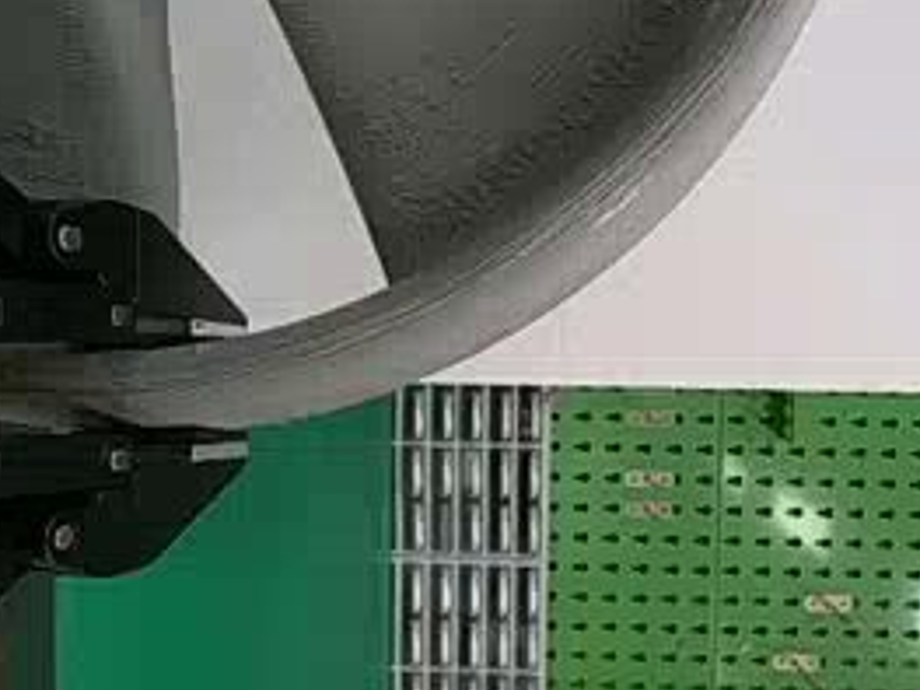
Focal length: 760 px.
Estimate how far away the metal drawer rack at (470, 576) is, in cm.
109.9
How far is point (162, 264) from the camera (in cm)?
12.3
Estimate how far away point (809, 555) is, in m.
1.225
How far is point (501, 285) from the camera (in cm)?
12.0
